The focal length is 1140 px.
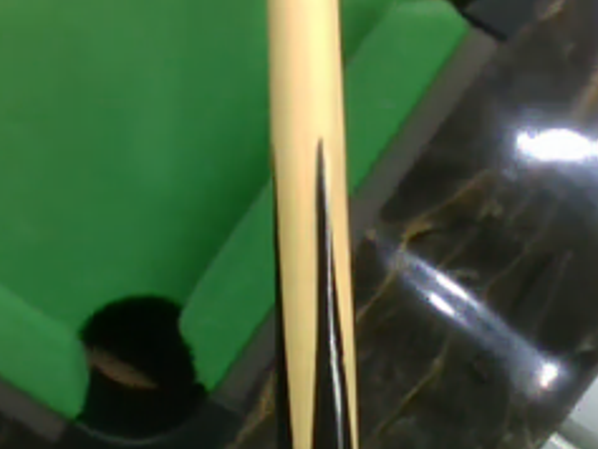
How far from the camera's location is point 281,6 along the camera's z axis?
17.1cm

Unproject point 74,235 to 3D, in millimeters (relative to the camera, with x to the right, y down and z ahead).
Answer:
(-60, 3, 310)

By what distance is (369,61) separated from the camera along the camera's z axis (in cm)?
28.2

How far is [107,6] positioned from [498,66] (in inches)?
4.90

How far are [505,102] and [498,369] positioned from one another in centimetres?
9.2

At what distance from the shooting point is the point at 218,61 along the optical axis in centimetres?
29.7

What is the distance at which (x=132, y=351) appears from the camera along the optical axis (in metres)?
0.32

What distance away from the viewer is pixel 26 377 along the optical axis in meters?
0.31

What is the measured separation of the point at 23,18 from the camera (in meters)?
0.29

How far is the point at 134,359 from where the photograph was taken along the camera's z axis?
32.5 centimetres

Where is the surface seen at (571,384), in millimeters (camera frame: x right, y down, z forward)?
(94, 55, 385)

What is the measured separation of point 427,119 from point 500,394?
0.14 metres

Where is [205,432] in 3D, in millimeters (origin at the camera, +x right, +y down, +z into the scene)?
(-26, 57, 309)

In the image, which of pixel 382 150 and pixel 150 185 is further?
pixel 150 185

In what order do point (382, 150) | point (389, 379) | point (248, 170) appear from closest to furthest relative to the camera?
point (382, 150) < point (248, 170) < point (389, 379)

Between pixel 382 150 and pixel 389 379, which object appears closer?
pixel 382 150

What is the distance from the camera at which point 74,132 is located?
11.85 inches

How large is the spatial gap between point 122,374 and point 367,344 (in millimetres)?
90

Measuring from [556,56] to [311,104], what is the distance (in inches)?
7.88

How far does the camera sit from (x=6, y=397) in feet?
1.01

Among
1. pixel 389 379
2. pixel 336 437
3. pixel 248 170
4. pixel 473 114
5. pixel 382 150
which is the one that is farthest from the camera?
pixel 389 379

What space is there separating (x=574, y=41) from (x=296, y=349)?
217 millimetres

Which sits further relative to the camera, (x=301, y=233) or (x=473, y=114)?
(x=473, y=114)
